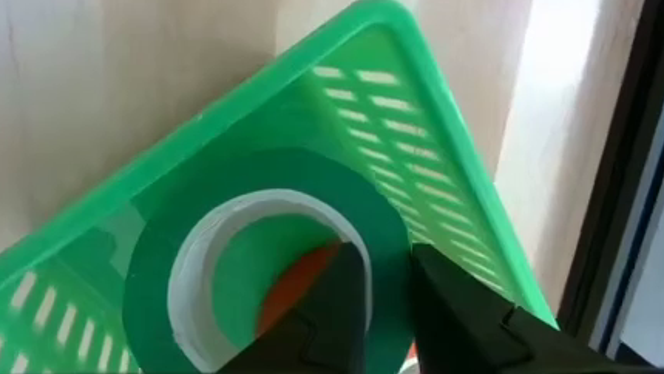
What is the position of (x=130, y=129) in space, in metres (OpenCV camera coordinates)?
(-0.054, -0.016, 0.136)

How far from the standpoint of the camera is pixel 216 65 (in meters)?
0.14

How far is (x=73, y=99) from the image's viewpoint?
129 mm

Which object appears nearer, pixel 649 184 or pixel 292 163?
pixel 292 163

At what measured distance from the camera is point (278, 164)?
112 mm

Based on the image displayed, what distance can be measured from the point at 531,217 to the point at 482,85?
63 mm

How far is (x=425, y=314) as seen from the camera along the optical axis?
0.286ft

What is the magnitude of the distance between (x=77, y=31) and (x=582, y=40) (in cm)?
16.5

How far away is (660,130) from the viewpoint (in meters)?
0.19

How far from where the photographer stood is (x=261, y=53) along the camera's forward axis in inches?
5.57

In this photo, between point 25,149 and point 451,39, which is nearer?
point 25,149

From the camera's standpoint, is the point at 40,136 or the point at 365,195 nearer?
the point at 365,195

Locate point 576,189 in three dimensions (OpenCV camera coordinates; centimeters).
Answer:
(10.2, 0.1, 20.6)

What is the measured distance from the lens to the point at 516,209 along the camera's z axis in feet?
0.65

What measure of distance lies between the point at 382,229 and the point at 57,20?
9.2 cm

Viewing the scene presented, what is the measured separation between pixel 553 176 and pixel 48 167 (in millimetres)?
175

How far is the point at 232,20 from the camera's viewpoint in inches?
5.36

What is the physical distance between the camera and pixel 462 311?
0.07m

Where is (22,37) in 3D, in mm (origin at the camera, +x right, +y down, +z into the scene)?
(-73, -35, 121)

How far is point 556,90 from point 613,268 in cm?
8.0

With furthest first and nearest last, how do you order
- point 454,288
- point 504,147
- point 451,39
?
point 504,147 → point 451,39 → point 454,288

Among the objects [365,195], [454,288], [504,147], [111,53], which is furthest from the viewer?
[504,147]

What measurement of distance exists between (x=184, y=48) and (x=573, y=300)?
0.632ft
